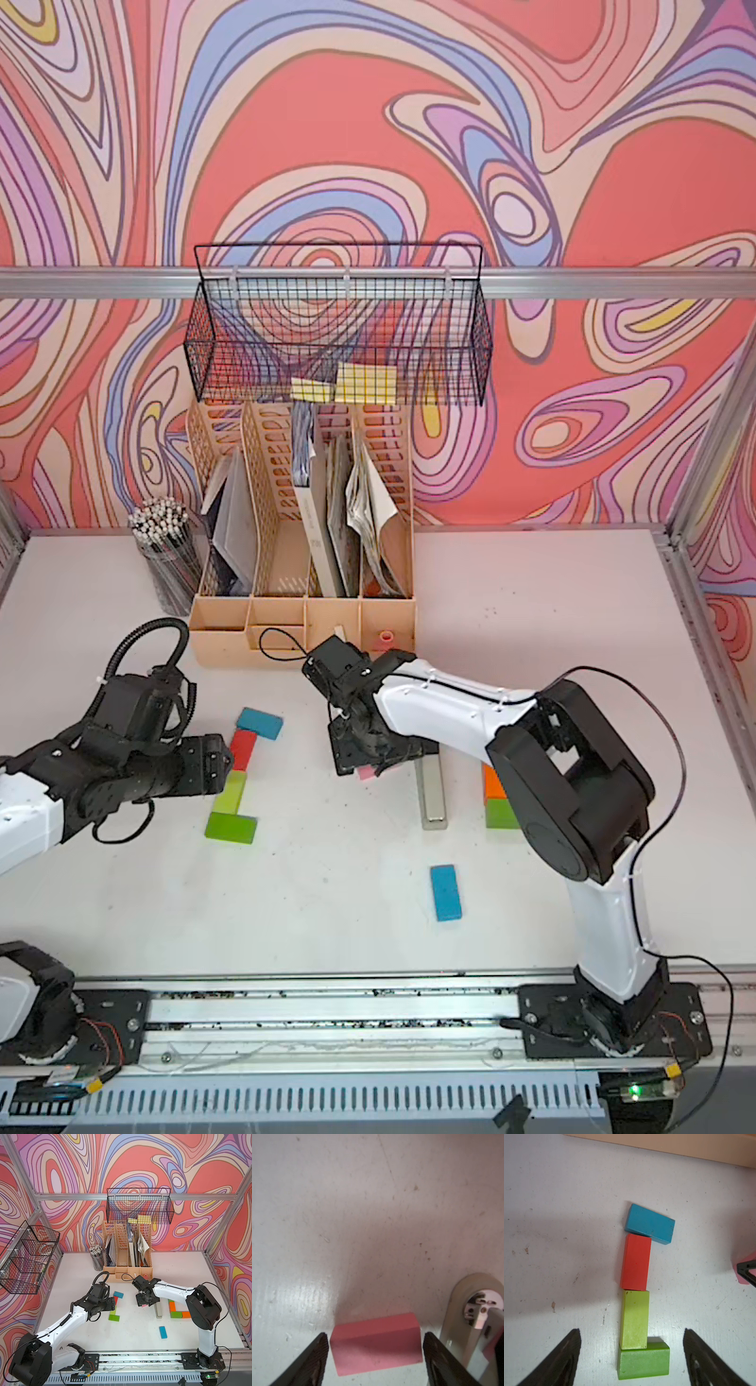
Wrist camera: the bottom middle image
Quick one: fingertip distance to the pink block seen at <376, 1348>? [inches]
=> 0.2 in
